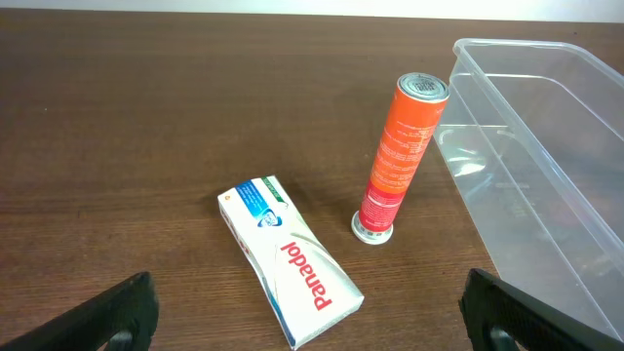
Compared with the jaws, the orange cylindrical tube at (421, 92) is off to the right.
The gripper's remaining advance to be level with the orange cylindrical tube is 93 mm.
